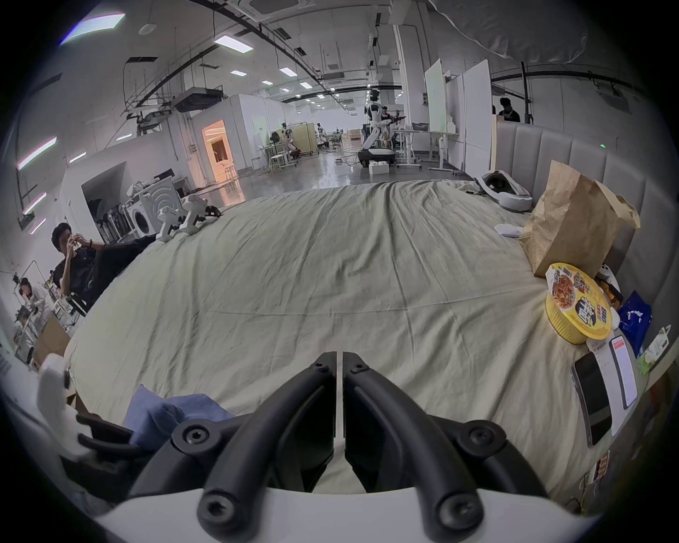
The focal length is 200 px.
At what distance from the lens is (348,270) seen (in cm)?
40.3

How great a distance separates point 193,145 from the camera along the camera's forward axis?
15.766ft

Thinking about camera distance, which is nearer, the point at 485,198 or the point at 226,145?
the point at 485,198

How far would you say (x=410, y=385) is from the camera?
0.22 m

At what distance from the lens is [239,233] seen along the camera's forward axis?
635 mm

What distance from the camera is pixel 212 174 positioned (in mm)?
5583

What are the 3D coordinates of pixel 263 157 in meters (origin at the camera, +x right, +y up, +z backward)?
(-2.461, 3.720, -5.567)

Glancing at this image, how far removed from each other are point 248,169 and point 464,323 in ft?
23.47

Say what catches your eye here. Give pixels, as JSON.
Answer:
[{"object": "yellow noodle bowl", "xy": [577, 304]}, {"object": "brown paper bag", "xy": [573, 228]}, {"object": "shirt", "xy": [166, 407]}, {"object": "person", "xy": [73, 265]}]

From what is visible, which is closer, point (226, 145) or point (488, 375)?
point (488, 375)

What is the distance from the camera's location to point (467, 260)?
37.6 cm

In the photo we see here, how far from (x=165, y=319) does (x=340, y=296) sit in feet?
1.34

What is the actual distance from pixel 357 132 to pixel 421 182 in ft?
20.10

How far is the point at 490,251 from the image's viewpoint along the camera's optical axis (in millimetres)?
386

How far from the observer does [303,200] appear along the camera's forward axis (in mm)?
797

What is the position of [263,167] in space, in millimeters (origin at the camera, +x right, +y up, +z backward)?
(-2448, 3376, -5618)

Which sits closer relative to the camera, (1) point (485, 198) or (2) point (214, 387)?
(2) point (214, 387)

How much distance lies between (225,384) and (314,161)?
5785 mm
